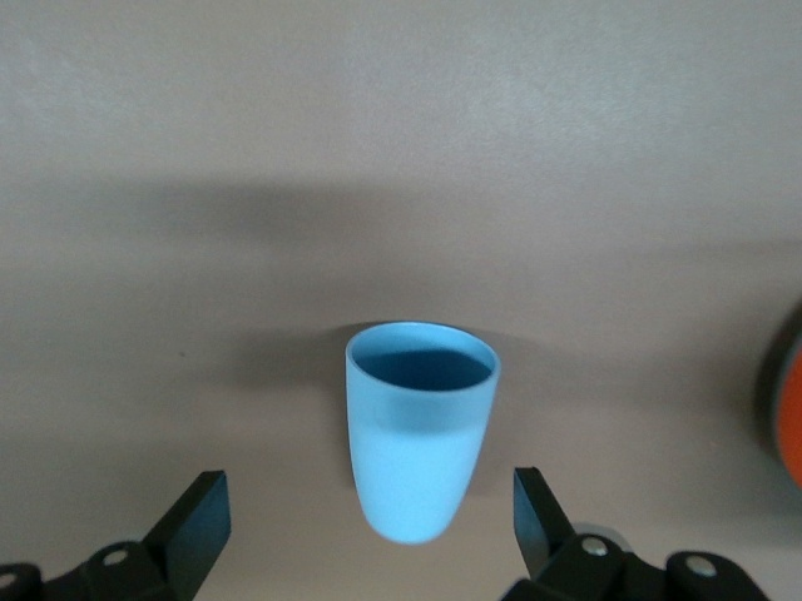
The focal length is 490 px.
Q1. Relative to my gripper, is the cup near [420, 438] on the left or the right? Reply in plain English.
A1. To bring the tool in line with the cup near [420, 438], nudge it right.

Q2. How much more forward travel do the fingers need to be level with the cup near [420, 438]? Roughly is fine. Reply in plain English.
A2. In the pointing direction, the distance still to close between the jaws and the cup near [420, 438] is 3 in.

